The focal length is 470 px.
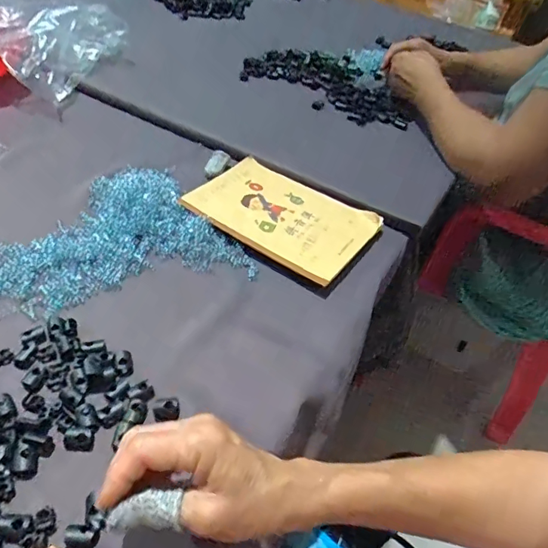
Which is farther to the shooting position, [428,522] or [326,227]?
[326,227]

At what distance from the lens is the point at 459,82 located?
0.861m

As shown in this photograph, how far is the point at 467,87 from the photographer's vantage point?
87.3cm

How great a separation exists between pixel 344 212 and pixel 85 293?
1.020 feet

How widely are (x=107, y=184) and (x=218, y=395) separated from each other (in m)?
0.297

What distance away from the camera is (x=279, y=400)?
46.8cm

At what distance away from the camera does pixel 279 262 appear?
51.5 centimetres

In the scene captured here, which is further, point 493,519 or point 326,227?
point 326,227

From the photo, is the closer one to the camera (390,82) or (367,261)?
(367,261)

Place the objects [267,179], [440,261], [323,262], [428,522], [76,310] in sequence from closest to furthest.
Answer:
1. [428,522]
2. [76,310]
3. [323,262]
4. [267,179]
5. [440,261]

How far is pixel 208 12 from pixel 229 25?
0.059 meters

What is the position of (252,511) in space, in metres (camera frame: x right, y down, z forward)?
(-0.012, 0.137, 0.271)

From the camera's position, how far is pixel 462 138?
2.395ft

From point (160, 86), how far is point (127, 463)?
4.069 ft

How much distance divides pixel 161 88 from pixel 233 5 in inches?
12.24

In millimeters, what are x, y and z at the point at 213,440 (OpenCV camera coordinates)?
(-36, 98, 275)

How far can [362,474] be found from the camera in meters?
0.309

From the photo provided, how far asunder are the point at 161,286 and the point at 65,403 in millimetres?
153

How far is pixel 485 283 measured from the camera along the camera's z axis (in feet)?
2.436

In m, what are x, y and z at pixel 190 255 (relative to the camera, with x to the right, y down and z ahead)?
(-0.092, -0.020, 0.515)

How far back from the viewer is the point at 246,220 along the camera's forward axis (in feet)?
1.817

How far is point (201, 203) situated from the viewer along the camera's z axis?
22.12 inches

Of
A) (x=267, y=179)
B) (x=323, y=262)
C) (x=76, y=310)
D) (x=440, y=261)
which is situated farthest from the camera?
(x=440, y=261)
